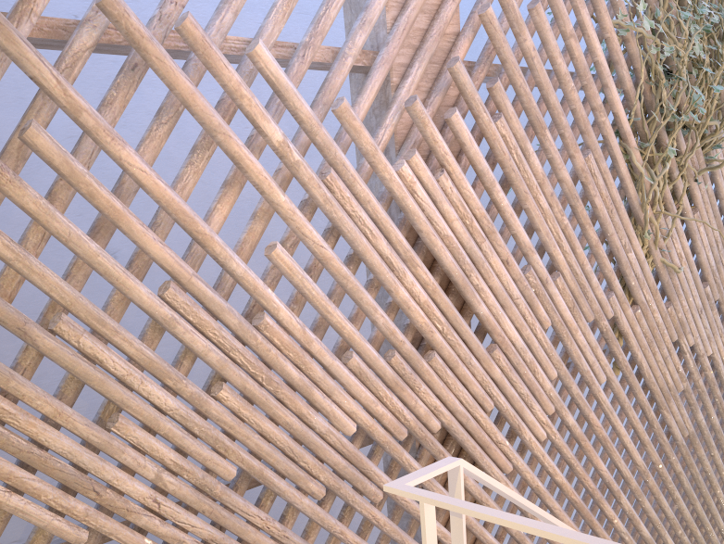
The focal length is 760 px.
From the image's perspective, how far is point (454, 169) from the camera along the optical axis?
190cm

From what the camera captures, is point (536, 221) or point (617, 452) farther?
point (617, 452)

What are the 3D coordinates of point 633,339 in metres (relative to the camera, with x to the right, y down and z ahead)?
(0.88, 0.21, 2.57)

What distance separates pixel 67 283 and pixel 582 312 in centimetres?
157

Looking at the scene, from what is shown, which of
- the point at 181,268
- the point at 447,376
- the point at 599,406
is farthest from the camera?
the point at 599,406

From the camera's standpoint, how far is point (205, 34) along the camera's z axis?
4.75ft

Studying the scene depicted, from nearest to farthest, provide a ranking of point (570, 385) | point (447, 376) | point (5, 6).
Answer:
point (447, 376), point (570, 385), point (5, 6)

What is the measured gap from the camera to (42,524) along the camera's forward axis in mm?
1152

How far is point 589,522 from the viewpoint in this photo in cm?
243

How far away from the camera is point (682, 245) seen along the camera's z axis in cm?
281

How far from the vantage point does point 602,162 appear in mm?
2374

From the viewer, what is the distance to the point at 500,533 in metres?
2.17

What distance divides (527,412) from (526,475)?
7.3 inches

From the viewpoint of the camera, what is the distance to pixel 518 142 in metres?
2.10

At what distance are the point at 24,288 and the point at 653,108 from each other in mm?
2083

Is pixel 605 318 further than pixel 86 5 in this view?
No

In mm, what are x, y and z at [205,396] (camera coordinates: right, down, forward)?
(-281, 212, 1389)

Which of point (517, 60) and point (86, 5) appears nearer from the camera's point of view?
point (517, 60)

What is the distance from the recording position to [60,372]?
2814 millimetres

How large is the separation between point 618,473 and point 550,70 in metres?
1.31

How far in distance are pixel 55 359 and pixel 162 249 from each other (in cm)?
26

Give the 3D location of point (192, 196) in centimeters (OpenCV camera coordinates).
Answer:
(-64, -26, 319)

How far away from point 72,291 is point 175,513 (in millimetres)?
401
